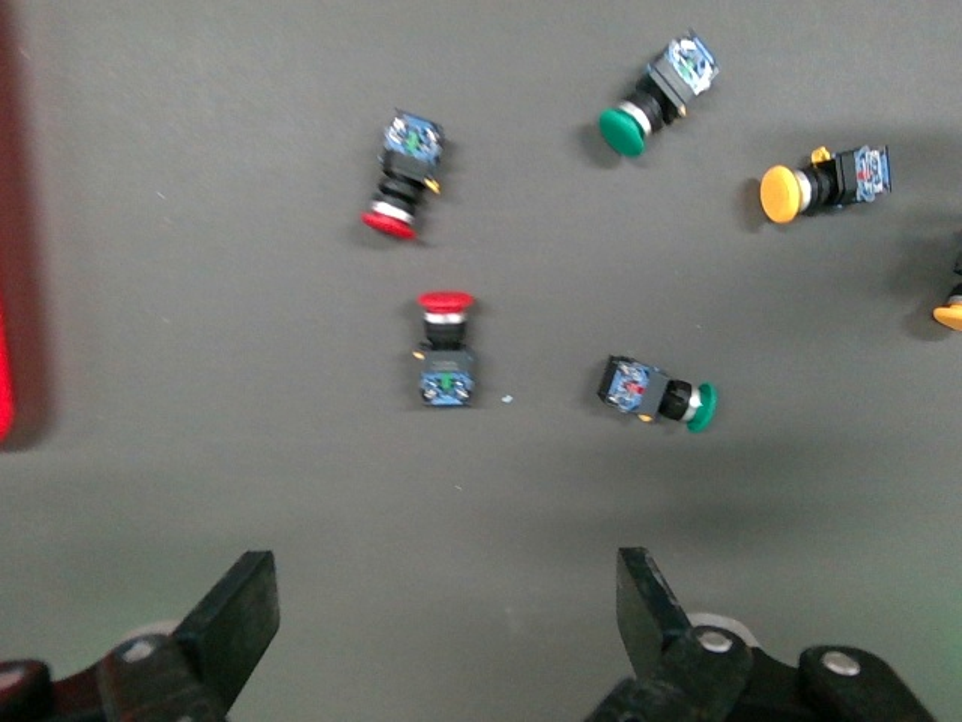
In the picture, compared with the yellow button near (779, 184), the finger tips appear lower.
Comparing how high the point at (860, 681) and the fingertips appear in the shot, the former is lower.
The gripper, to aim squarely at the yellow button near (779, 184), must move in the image up.
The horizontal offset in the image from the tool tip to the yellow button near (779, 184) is 213 mm to the right.
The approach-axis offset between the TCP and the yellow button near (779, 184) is 251 mm.
